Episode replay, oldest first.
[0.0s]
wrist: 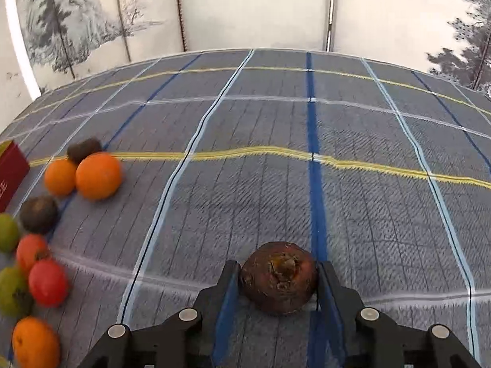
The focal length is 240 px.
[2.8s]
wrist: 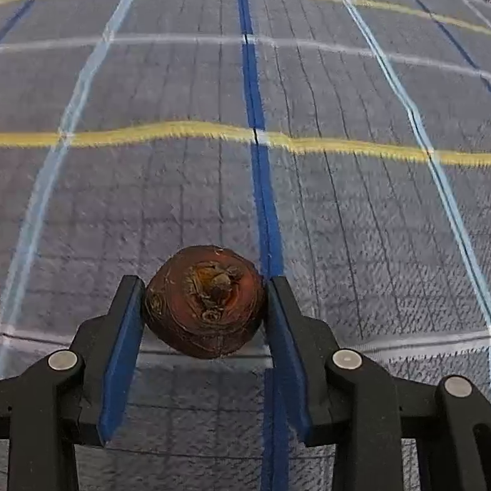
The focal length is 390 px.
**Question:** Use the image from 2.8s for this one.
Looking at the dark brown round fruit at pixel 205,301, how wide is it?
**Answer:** 34 mm

